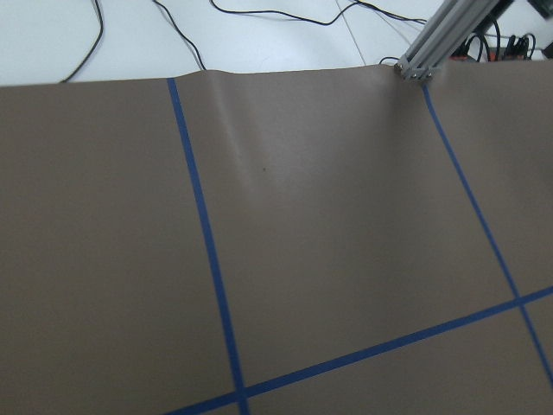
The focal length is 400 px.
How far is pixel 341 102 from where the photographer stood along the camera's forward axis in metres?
0.595

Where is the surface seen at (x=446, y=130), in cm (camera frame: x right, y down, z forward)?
(26.9, -12.4, 63.7)

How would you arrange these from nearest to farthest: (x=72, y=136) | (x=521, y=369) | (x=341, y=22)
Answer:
(x=72, y=136), (x=521, y=369), (x=341, y=22)

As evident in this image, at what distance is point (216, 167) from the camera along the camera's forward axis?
0.497 meters

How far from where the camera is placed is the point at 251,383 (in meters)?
0.413

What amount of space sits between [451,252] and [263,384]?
31.1 cm

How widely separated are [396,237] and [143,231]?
0.319 metres

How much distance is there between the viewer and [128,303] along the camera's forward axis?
1.342 ft

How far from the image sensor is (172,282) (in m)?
0.429

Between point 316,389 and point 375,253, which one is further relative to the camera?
point 375,253

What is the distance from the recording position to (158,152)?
482 mm

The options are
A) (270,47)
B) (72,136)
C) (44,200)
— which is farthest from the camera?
(270,47)

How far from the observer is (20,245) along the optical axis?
40.1 cm

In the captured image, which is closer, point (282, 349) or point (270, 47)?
point (282, 349)

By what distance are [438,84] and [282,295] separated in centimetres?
46.0

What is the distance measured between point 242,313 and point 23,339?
20.9 centimetres

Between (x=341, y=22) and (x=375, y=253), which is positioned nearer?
(x=375, y=253)

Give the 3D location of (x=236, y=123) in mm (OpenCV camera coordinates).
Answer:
(-53, -113, 529)

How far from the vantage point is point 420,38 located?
1.968ft

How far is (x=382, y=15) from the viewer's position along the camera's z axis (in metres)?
0.869

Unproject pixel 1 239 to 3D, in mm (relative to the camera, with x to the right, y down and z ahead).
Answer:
(-275, 30, 398)

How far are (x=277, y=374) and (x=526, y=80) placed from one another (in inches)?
27.76

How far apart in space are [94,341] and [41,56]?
1.499ft
